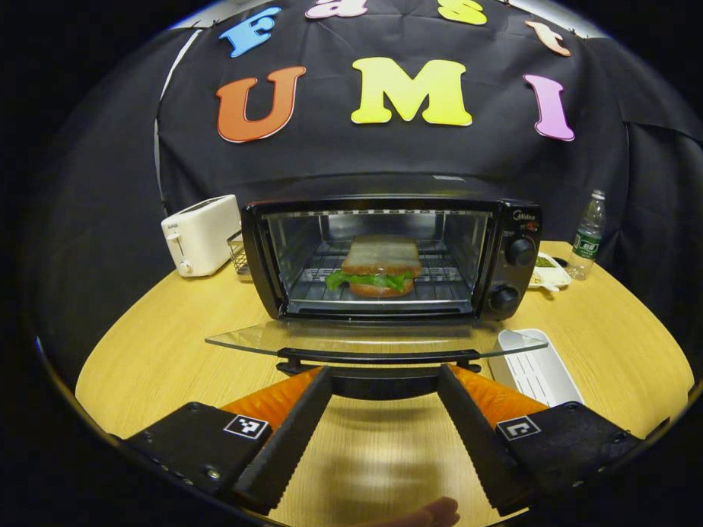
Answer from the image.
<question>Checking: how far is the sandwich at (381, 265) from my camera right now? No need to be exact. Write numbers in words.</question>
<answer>eleven inches</answer>
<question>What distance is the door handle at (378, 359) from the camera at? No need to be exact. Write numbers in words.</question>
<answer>six inches</answer>
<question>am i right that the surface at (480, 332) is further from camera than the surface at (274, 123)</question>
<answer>no</answer>
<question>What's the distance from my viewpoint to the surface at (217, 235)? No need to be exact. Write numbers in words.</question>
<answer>nineteen inches</answer>
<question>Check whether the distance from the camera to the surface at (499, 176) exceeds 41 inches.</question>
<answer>no</answer>
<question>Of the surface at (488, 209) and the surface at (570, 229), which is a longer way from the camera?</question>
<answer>the surface at (570, 229)</answer>
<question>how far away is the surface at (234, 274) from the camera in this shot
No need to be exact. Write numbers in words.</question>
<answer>nineteen inches</answer>
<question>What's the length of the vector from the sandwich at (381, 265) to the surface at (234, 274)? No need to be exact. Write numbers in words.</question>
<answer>thirteen inches</answer>
